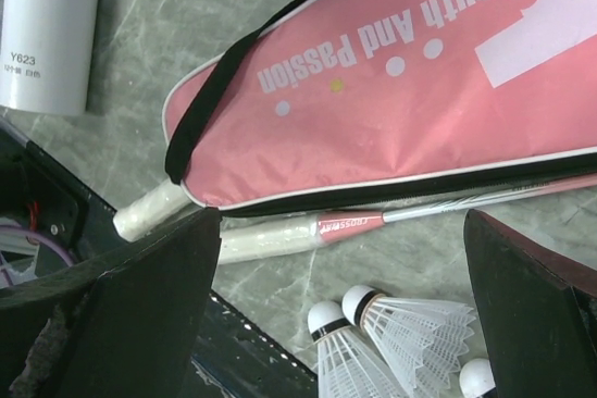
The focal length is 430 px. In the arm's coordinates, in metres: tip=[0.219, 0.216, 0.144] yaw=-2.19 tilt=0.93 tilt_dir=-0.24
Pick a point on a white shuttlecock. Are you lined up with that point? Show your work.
White shuttlecock: pixel (419, 336)
Going straight down, the gripper lands at: (429, 193)
Gap right in the image ≈ 0.000 m
Gap up in the image ≈ -0.075 m
Image right, in the arm's axes = (cos(yaw), sin(yaw)) = (cos(-2.19), sin(-2.19)) = (-0.580, -0.814)
Image up, in the arm's axes = (-sin(yaw), cos(yaw)) = (0.814, -0.580)
Move = gap right × image right + gap up × image up = 0.000 × (-0.580, -0.814) + (-0.075) × (0.814, -0.580) = (-0.061, 0.043) m
New position = tip + move = (0.219, 0.216) + (-0.061, 0.043) = (0.158, 0.259) m
Length of the move = √((-0.061)² + 0.043²) = 0.075 m
Lined up (within 0.02 m)? 0.075 ≥ 0.02, so no
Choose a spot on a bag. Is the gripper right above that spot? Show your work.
Bag: pixel (506, 44)
Going straight down, the gripper lands at: (429, 193)
Gap right in the image ≈ 0.041 m
Gap up in the image ≈ 0.078 m
Image right, in the arm's axes = (cos(yaw), sin(yaw)) = (cos(-2.19), sin(-2.19)) = (-0.580, -0.814)
Image up, in the arm's axes = (-sin(yaw), cos(yaw)) = (0.814, -0.580)
Move = gap right × image right + gap up × image up = 0.041 × (-0.580, -0.814) + 0.078 × (0.814, -0.580) = (0.040, -0.079) m
New position = tip + move = (0.219, 0.216) + (0.040, -0.079) = (0.259, 0.137) m
Length of the move = √(0.040² + (-0.079)²) = 0.089 m
Lined up (within 0.02 m)? 0.089 ≥ 0.02, so no
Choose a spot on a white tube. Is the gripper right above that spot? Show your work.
White tube: pixel (49, 13)
Going straight down, the gripper lands at: (429, 193)
Gap right in the image ≈ -0.321 m
Gap up in the image ≈ 0.141 m
Image right, in the arm's axes = (cos(yaw), sin(yaw)) = (cos(-2.19), sin(-2.19)) = (-0.580, -0.814)
Image up, in the arm's axes = (-sin(yaw), cos(yaw)) = (0.814, -0.580)
Move = gap right × image right + gap up × image up = -0.321 × (-0.580, -0.814) + 0.141 × (0.814, -0.580) = (0.301, 0.180) m
New position = tip + move = (0.219, 0.216) + (0.301, 0.180) = (0.520, 0.396) m
Length of the move = √(0.301² + 0.180²) = 0.351 m
Lined up (within 0.02 m)? 0.351 ≥ 0.02, so no
